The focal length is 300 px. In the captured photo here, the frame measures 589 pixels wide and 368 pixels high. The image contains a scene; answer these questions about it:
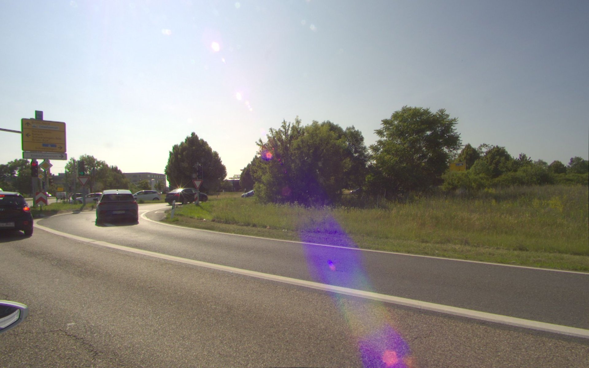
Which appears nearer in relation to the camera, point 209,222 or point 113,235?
point 113,235

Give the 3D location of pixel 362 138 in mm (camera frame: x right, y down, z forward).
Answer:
(7104, -5202, 31712)

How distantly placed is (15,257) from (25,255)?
0.55 ft

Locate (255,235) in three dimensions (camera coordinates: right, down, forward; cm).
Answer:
(-138, 153, 1051)

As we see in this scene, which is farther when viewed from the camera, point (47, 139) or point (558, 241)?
point (47, 139)

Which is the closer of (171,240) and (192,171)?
(171,240)

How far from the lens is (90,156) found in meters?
61.0

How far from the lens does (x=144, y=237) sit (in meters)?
9.85

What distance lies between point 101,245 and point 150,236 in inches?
70.9

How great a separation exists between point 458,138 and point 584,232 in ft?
76.9

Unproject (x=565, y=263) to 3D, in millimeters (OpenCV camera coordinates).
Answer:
(5772, 1510, 6415)

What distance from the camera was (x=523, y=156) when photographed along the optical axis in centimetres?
5390

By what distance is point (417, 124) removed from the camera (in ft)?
100

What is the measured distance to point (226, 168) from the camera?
5288 centimetres

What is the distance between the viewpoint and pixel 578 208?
56.0 ft

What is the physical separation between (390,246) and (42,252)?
29.5 ft

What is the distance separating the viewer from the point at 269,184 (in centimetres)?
2417

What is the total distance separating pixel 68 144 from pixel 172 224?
1553 cm

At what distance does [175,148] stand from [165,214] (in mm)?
35789

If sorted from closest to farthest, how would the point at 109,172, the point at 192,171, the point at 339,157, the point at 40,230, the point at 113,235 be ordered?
the point at 113,235 < the point at 40,230 < the point at 339,157 < the point at 192,171 < the point at 109,172

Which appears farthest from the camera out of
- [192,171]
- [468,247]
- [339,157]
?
[192,171]

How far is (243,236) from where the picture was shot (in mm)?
10195

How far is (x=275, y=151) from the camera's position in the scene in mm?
24732
